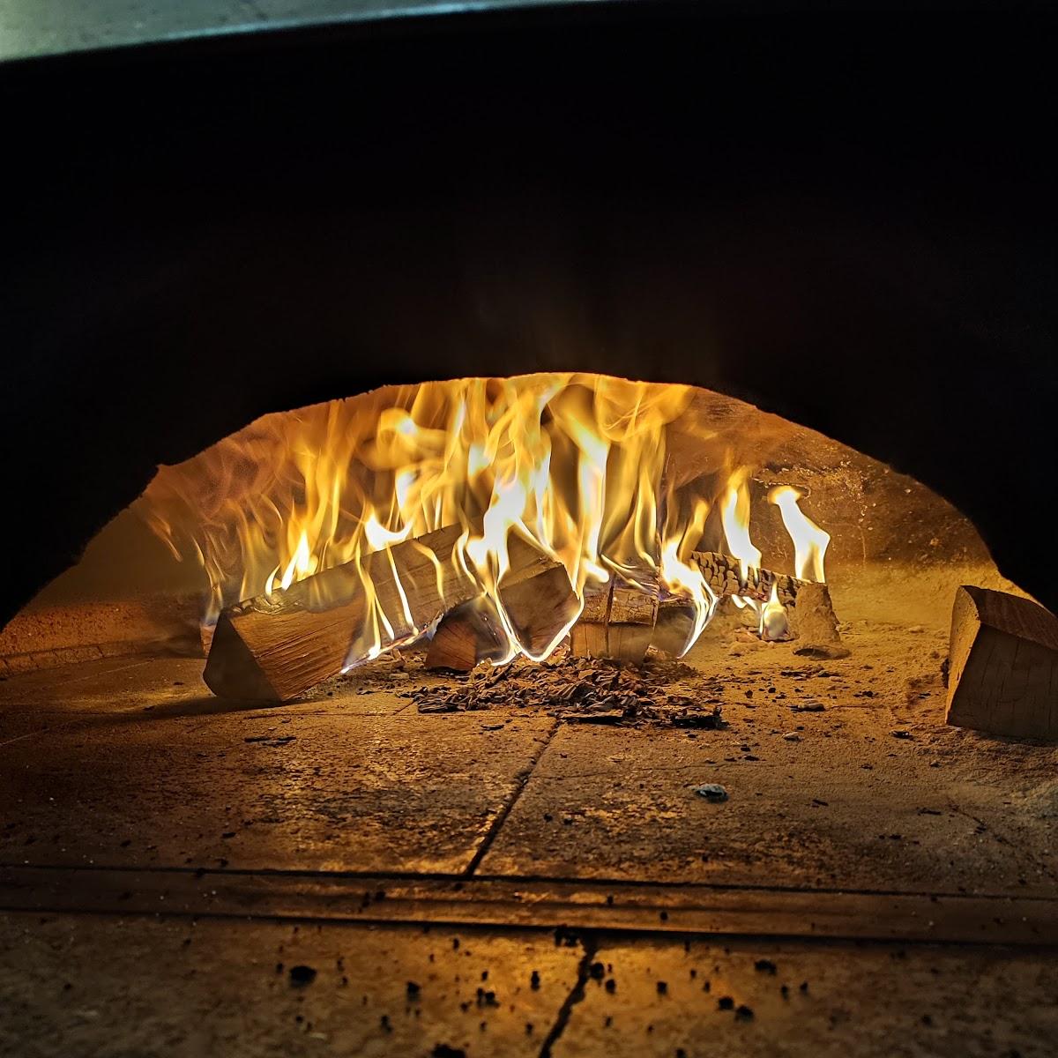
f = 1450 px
> Which of pixel (952, 118) and the burning log at (343, 614) is the camera farther from?
the burning log at (343, 614)
> What's the depth of pixel (872, 167) in this frame? Use mm.
779 millimeters
> Please report the distance between the lens and pixel (501, 841). Use mm.
818 millimeters
> distance from camera to pixel (528, 126)? Use mm.
781 millimeters
> Report the point-to-point distance between the burning log at (343, 614) and pixel (528, 126). Use mm.
481 millimeters
> How far do you reckon pixel (952, 118) is from pixel (501, 841)? Use mm.
463 millimeters
